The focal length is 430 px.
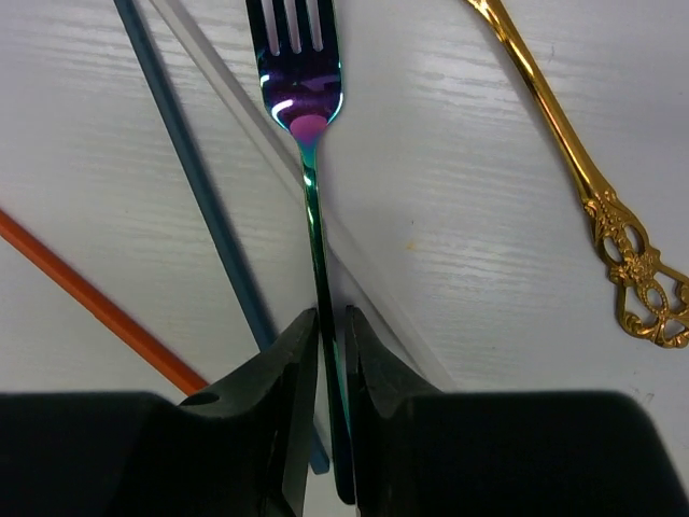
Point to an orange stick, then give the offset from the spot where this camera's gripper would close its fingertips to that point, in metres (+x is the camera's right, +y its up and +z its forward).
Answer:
(86, 296), offset (-0.087, 0.007, 0.000)

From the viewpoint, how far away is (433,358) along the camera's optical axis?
155 millimetres

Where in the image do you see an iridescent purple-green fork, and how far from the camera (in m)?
(307, 98), 0.121 m

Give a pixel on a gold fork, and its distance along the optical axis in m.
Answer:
(560, 140), 0.124 m

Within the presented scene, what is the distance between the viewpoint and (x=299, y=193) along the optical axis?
13.4 cm

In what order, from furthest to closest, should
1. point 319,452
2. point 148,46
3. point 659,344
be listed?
point 319,452 > point 659,344 > point 148,46

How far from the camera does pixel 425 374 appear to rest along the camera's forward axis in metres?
0.16

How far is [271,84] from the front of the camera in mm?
120

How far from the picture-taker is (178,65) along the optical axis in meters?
0.12

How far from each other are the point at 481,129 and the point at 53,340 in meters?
0.17

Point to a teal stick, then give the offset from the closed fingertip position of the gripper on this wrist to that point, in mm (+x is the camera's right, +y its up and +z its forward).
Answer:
[195, 183], offset (-42, 43, -17)

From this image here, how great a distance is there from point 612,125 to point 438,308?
0.08 metres

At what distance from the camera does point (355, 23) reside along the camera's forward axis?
0.12 meters

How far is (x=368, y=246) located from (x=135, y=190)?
78mm

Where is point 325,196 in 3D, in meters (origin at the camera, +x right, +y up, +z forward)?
(-0.007, 0.021, 0.135)

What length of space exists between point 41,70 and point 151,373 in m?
0.11

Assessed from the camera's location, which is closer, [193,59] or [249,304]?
[193,59]

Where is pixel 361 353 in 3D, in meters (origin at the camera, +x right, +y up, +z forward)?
(0.003, -0.021, 0.099)

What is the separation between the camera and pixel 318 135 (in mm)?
125

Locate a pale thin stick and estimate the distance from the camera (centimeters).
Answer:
(226, 77), 12.3 centimeters

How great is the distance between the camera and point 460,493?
29 mm

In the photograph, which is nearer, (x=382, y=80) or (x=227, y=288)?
(x=382, y=80)
